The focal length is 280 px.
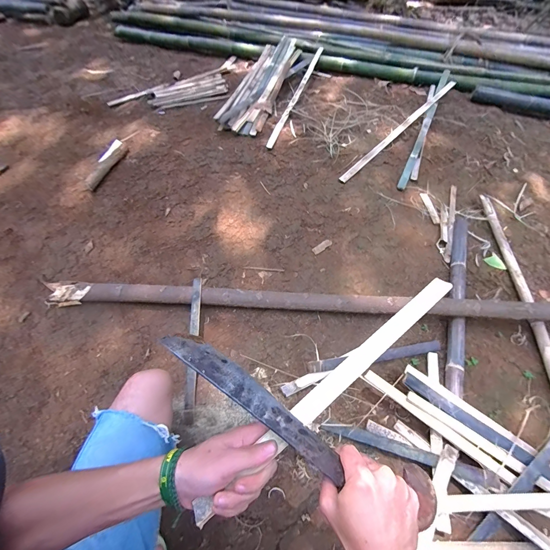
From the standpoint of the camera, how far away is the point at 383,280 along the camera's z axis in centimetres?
97.6

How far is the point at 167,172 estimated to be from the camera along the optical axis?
128.8 cm

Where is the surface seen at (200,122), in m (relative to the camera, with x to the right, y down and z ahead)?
(-0.391, -0.804, 1.477)

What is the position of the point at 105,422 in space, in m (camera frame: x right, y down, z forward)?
(-0.326, 0.283, 0.539)

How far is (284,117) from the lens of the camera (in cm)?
143.8

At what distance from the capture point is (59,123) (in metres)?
1.548

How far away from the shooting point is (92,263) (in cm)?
105.4

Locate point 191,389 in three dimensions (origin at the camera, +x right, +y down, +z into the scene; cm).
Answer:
(-23.5, 32.0, 78.7)

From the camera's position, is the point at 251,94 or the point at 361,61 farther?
the point at 361,61

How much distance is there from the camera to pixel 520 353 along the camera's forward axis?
864mm

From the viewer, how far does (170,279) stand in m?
1.033

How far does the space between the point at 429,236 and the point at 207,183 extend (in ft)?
3.146

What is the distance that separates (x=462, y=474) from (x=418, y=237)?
2.483 feet

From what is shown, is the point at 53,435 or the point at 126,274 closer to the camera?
the point at 53,435

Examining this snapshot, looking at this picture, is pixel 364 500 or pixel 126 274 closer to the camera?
pixel 364 500

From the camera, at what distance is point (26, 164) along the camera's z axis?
135.5 centimetres

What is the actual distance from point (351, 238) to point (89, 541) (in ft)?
3.428

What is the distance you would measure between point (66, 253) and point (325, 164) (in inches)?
44.78

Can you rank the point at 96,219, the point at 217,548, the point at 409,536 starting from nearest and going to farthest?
the point at 409,536, the point at 217,548, the point at 96,219

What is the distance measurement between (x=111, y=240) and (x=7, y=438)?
0.680m

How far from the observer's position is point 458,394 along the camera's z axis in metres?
0.779

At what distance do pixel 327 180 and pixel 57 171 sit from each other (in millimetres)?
1258

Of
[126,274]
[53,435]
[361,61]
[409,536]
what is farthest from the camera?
[361,61]
